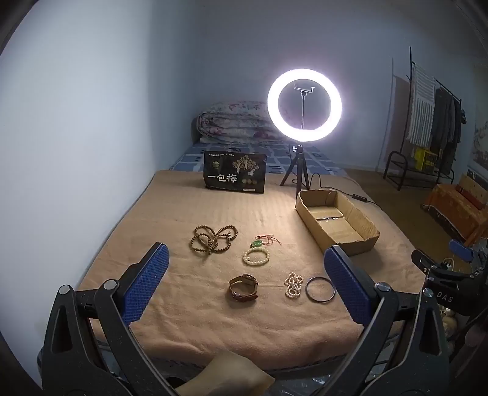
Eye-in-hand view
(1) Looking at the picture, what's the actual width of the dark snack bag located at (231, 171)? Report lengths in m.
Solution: 0.143 m
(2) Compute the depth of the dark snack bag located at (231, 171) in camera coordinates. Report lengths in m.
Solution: 0.692 m
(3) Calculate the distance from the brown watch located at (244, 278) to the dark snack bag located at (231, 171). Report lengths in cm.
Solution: 42.4 cm
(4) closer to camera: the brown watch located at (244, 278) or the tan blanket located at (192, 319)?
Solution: the tan blanket
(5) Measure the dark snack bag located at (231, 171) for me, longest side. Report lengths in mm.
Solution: 232 mm
